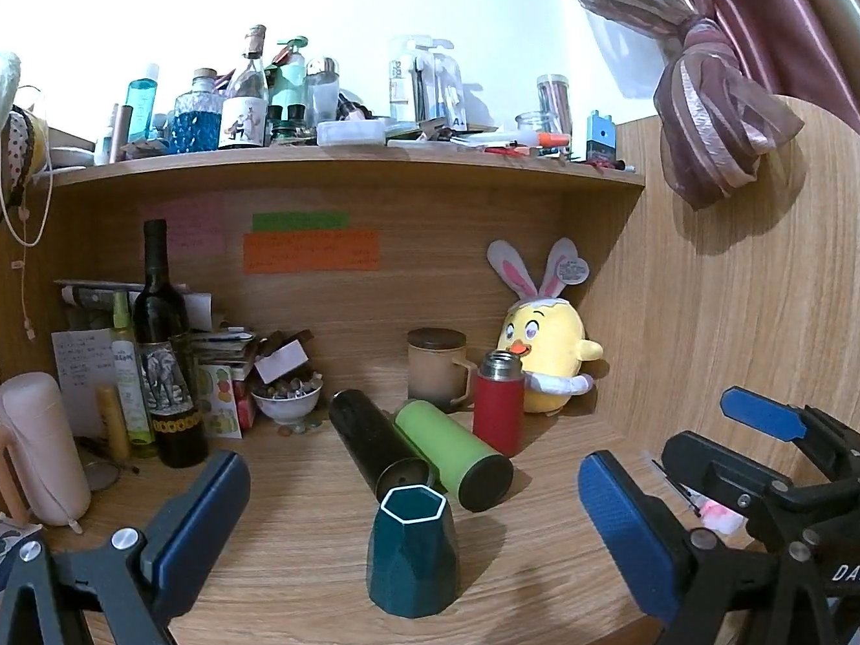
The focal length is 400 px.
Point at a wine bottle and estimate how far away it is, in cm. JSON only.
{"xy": [167, 364], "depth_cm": 38.2}
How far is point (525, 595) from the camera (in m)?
0.264
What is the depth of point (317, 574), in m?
0.286
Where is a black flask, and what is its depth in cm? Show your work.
Position in the image: (374, 438)
Edge pixels: (354, 463), (401, 433)
Size in pixels = sqrt((401 - 354)**2 + (463 - 433)**2) = 56 px
Real size ~ 6.1 cm
Distance = focal length * real size / size in pixels = 400 * 6.1 / 56 = 43.6 cm
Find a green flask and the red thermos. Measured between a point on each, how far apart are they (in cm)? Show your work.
Green flask: pixel (454, 454), depth ~ 38.7 cm
Red thermos: pixel (498, 406), depth ~ 45.6 cm
Offset in the image plane ~ 6.9 cm
Depth offset = 45.6 - 38.7 = 6.9 cm
Total distance = sqrt(offset in the image plane**2 + depth offset**2) = sqrt(6.9**2 + 6.9**2) = 9.8 cm
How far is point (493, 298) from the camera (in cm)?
67.3
